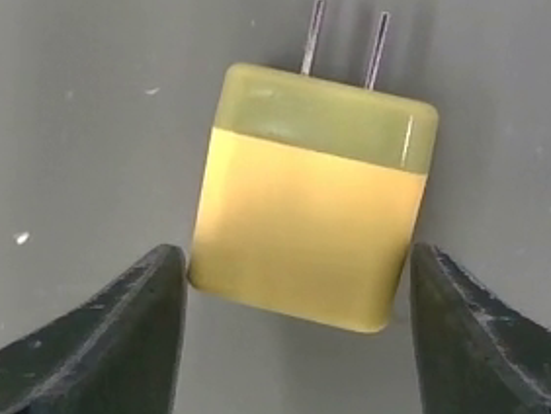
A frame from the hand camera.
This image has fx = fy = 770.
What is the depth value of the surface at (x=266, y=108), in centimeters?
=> Close to 14.2 centimeters.
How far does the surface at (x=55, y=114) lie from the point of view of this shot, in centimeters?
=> About 17.4 centimeters.
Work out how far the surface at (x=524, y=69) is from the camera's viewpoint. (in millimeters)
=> Around 159 millimeters.
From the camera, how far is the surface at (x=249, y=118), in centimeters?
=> That's 14.3 centimeters.
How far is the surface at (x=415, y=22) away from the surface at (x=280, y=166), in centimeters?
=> Around 4.7 centimeters.
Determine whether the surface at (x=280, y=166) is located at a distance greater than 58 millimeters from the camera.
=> Yes
